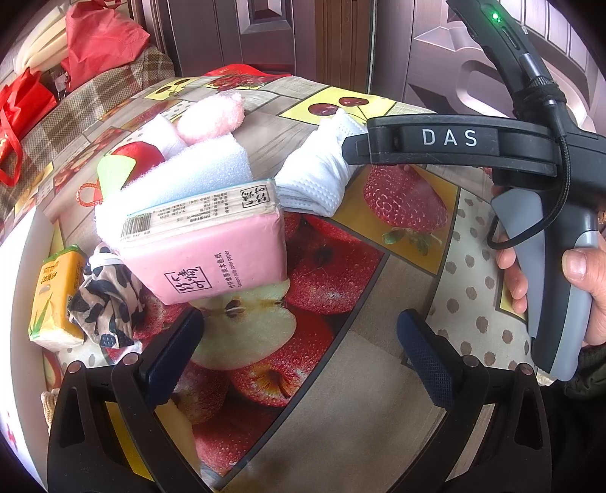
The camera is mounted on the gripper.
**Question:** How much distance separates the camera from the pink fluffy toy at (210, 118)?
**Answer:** It's about 0.18 m away.

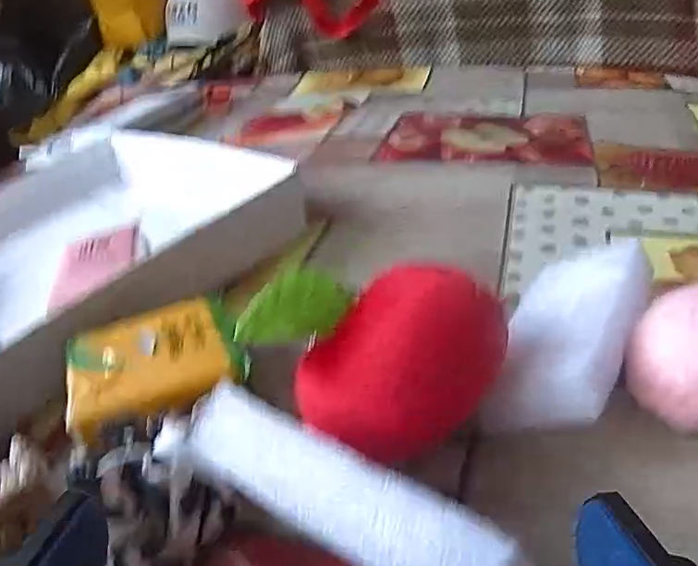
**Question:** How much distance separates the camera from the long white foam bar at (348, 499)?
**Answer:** It's about 0.13 m away.

